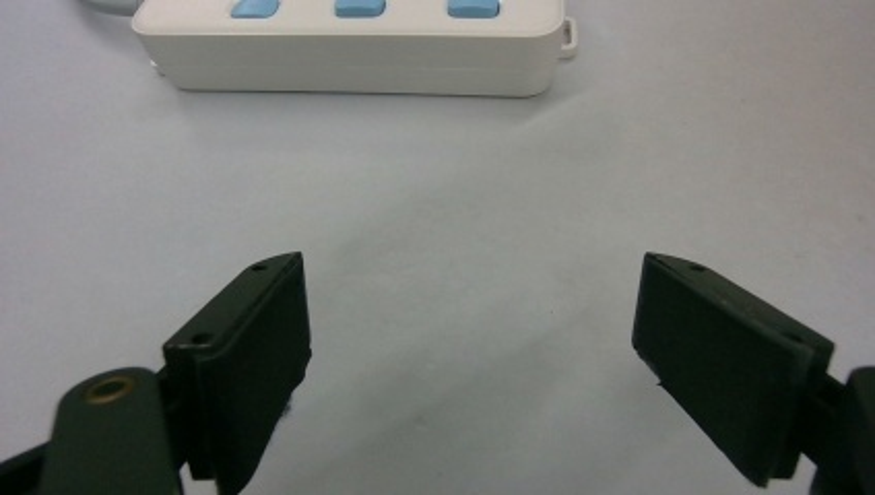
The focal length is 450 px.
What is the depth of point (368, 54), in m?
0.167
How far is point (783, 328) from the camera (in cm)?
6.6
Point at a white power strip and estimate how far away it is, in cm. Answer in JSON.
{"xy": [432, 46], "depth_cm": 16.1}
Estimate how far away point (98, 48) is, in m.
0.216
